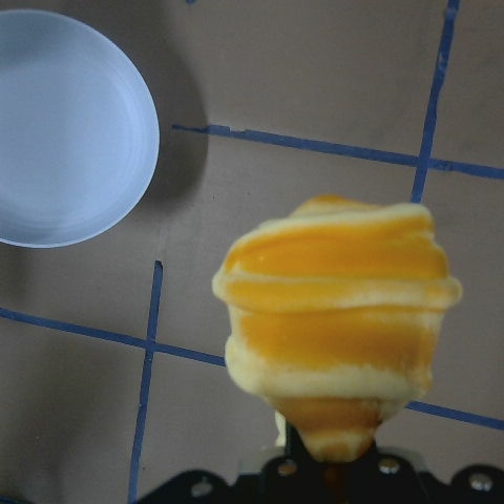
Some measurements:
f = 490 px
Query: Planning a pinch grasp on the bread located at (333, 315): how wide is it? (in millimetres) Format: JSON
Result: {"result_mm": 64}
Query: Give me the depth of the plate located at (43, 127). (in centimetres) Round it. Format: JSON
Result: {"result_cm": 51}
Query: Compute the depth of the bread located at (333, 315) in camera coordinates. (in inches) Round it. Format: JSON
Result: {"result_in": 5}
